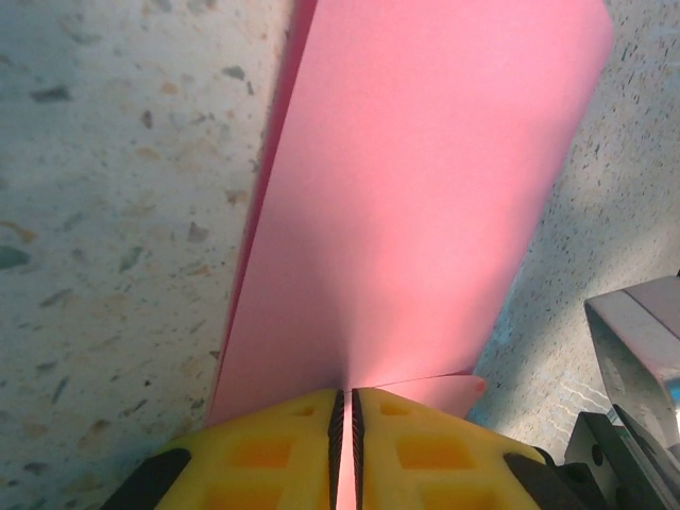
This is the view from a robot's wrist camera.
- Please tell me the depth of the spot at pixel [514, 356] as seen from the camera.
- 16.9 cm.
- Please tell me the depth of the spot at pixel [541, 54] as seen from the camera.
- 10.3 cm.
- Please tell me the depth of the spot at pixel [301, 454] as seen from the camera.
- 6.2 cm.
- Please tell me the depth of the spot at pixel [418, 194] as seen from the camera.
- 9.0 cm.
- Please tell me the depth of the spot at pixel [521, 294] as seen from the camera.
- 15.0 cm.
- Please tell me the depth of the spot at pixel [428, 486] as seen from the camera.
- 5.5 cm.
